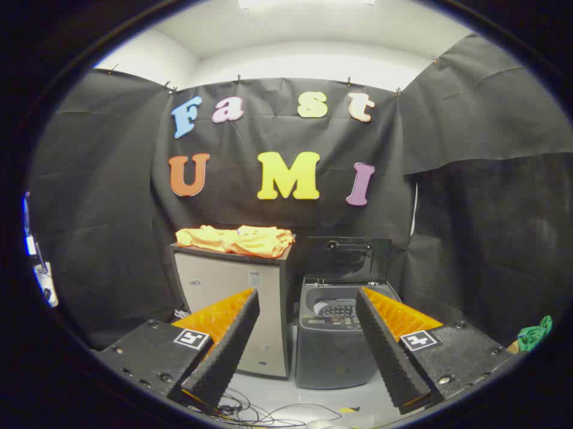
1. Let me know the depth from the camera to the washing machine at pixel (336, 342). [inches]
About 19.6 in.
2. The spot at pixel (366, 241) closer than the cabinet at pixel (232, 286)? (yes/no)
no
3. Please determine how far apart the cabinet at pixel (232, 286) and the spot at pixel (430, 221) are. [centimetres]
103.8 cm or so.
